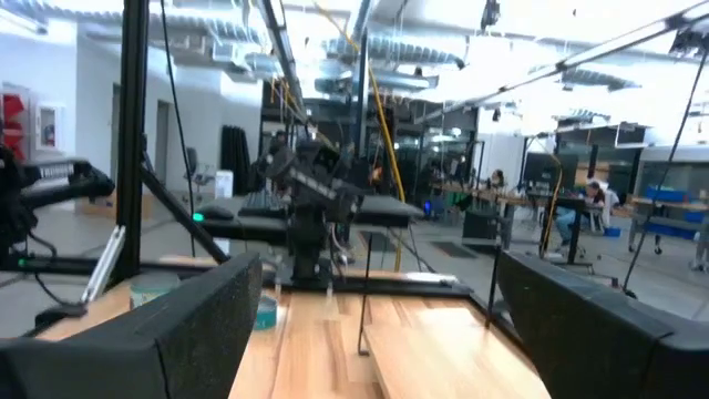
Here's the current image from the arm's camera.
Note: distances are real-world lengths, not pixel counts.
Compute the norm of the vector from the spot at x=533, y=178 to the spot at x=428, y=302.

around 3.87 m

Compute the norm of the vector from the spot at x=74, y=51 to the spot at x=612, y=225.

around 7.29 m

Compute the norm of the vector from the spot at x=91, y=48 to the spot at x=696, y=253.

around 7.94 m

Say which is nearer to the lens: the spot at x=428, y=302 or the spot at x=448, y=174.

the spot at x=428, y=302

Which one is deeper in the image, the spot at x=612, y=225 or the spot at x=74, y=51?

the spot at x=612, y=225

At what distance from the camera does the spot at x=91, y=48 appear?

around 4.36 m

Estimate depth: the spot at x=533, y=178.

around 4.10 m

